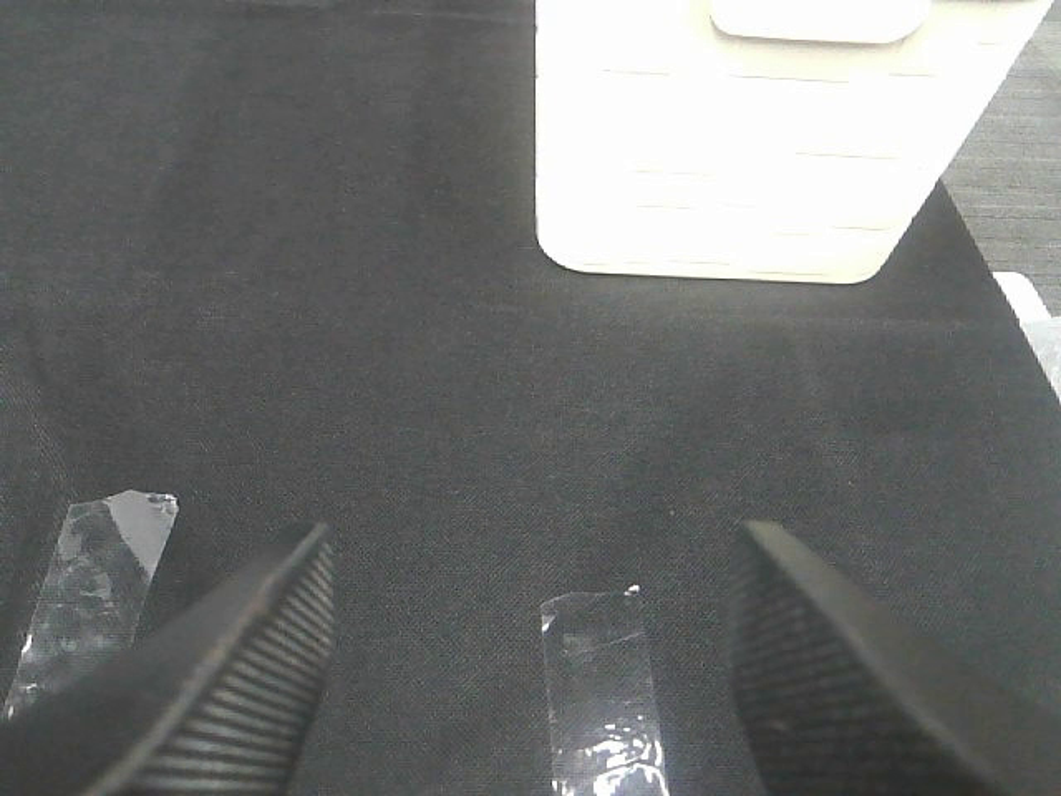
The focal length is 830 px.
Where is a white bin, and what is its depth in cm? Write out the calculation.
Location: (745, 183)
Edges: (536, 141), (964, 141)
Size in the image = 964 - 536 = 428 px
True size ≈ 20.6 cm
Depth = focal length * true size / size in the image = 830 * 20.6 / 428 = 39.9 cm
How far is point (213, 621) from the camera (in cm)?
9.2
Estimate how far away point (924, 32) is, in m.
0.357
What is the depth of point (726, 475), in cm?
40.4
